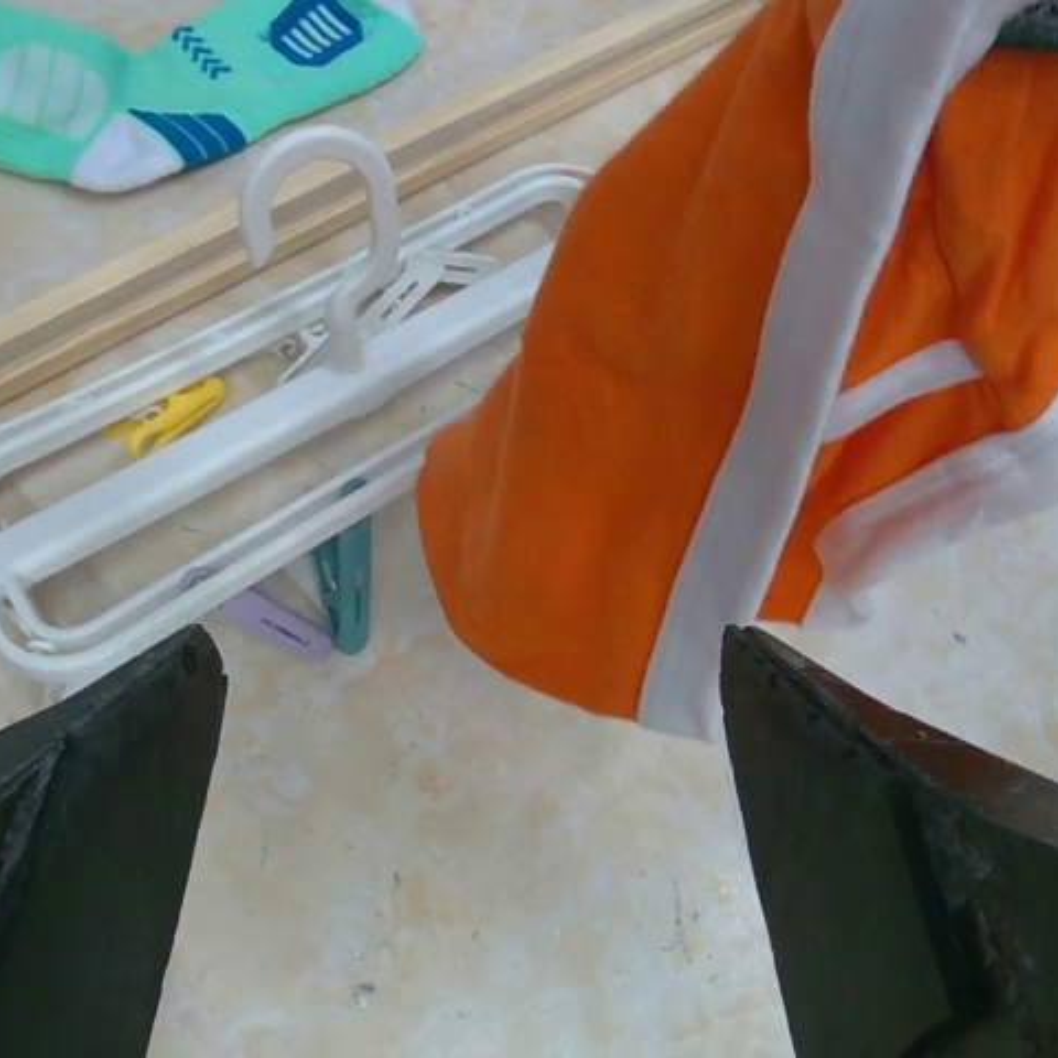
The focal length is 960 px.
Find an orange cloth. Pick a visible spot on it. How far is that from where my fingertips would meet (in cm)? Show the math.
Where the fingertips would meet: pixel (469, 653), depth ≈ 14.9 cm
Orange cloth: pixel (794, 397), depth ≈ 13.7 cm
Ahead = object depth − fingertip depth = 13.7 − 14.9 = -1.2 cm
Right of the fingertips ≈ 4.7 cm
Down from the fingertips ≈ -3.8 cm
Total distance = √(ahead² + right² + down²) = √((-1.2)² + 4.7² + (-3.8)²) = 6.2 cm
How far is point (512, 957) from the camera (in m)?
0.376
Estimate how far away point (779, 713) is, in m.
0.121
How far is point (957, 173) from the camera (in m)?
0.125
